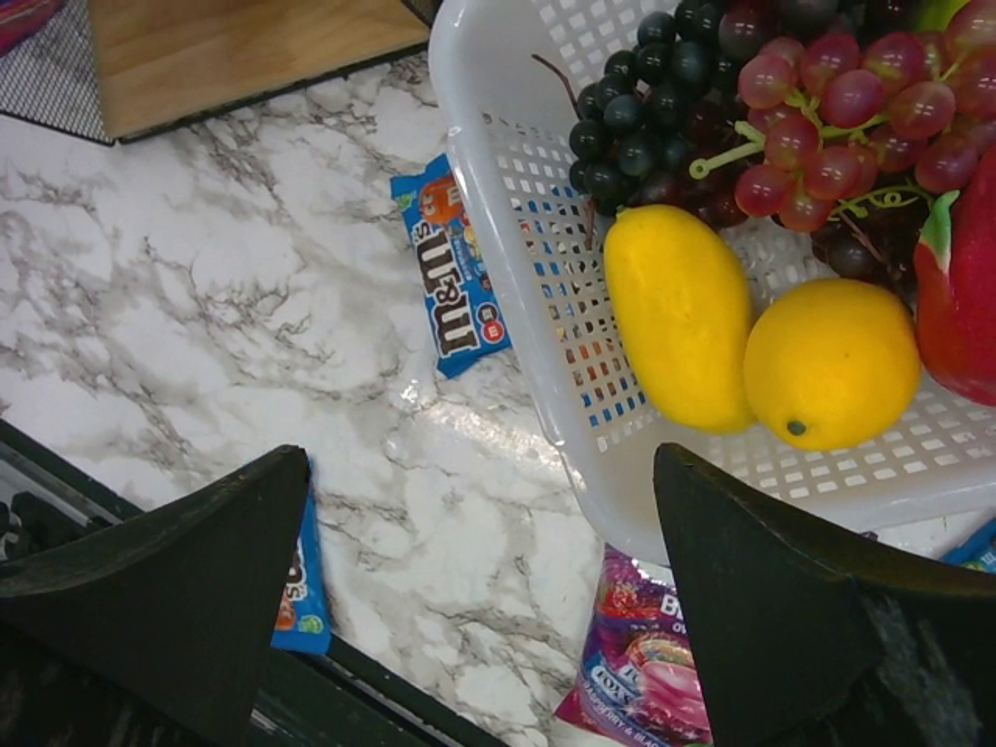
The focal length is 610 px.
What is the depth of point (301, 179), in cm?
42.3
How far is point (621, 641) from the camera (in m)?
0.34
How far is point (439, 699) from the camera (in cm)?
42.3
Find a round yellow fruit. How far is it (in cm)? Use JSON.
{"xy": [831, 361], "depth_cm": 23.0}
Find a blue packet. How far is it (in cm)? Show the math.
Position in the image: (464, 318)
Endpoints: (414, 174), (476, 360)
Size in the image = sqrt((476 - 414)**2 + (360 - 174)**2) = 196 px
Actual size ~ 12.2 cm
Depth = focal length * actual size / size in the image = 610 * 12.2 / 196 = 38.0 cm
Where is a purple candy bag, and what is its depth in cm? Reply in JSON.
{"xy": [634, 693], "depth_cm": 33.9}
